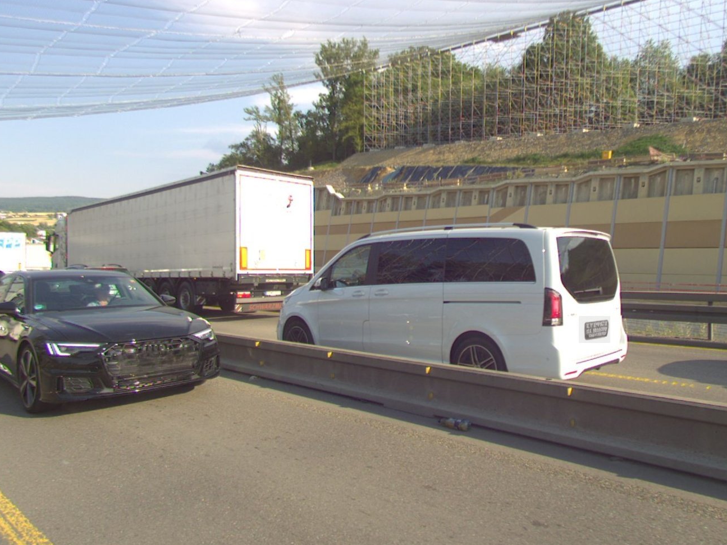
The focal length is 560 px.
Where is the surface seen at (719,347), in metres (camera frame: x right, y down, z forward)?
(6.17, 1.27, 9.19)

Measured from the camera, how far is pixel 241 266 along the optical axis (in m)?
15.3

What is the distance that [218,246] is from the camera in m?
15.8

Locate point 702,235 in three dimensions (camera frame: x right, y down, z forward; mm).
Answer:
(30049, -3184, 47017)

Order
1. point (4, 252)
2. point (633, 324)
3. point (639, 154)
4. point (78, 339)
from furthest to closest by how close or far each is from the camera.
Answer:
1. point (639, 154)
2. point (4, 252)
3. point (78, 339)
4. point (633, 324)

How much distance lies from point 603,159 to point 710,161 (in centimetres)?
1786

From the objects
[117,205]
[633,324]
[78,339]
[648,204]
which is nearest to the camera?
[633,324]

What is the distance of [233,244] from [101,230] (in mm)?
9536

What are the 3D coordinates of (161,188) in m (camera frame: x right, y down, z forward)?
(-6.39, -2.61, 18.57)

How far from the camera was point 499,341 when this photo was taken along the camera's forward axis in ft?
19.9

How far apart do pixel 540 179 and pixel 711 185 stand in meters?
17.7

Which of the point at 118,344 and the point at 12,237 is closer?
the point at 118,344

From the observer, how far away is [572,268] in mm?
5269

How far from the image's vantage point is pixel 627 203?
171 ft

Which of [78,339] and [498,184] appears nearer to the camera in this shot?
[78,339]

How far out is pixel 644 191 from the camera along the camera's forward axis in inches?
2027

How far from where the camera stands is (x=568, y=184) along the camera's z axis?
57.5m

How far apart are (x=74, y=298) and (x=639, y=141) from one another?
71919mm

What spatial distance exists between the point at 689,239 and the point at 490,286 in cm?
5040

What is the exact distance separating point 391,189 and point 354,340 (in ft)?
241

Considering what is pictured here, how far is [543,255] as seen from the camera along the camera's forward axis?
5631 mm

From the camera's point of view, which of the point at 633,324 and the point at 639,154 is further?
the point at 639,154

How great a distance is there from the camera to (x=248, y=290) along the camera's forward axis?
51.2 feet
